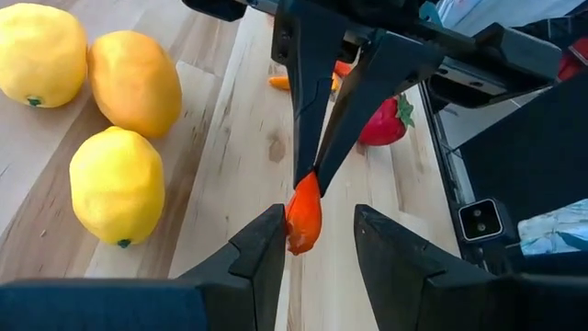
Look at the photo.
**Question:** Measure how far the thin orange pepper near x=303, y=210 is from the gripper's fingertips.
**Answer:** ~1 centimeter

